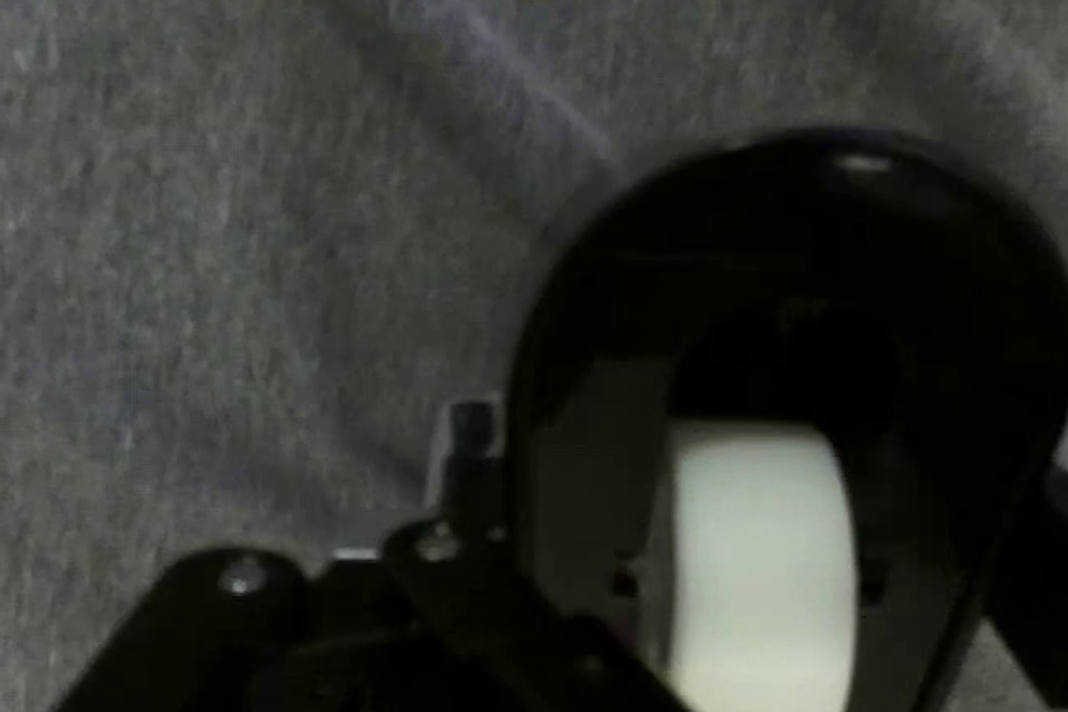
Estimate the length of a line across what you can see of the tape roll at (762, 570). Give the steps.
Physical span ≈ 2.3 cm
Edges: (673, 576), (858, 583)
Span in the image = √((858 - 673)² + (583 - 576)²) = 185 px
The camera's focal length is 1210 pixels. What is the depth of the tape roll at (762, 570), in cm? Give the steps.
Depth = focal length × physical span / span in the image = 1210 × 2.3 / 185 = 15.0 cm
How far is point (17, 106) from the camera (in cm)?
19.2
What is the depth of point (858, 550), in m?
0.157
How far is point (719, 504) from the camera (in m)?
0.150
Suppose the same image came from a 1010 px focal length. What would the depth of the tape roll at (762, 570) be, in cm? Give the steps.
Depth = focal length × physical span / span in the image = 1010 × 2.3 / 185 = 12.6 cm
